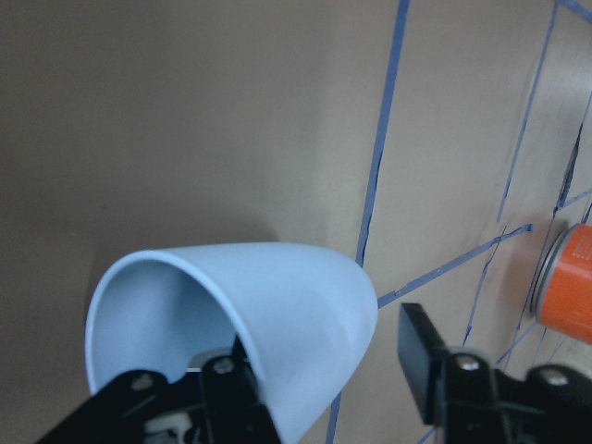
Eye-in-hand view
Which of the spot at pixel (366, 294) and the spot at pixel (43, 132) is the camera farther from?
the spot at pixel (366, 294)
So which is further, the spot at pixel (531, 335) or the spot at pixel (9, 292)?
the spot at pixel (531, 335)
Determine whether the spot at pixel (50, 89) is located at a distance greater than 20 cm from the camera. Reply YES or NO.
NO
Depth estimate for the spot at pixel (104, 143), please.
14.6 cm
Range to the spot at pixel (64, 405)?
16.5 cm
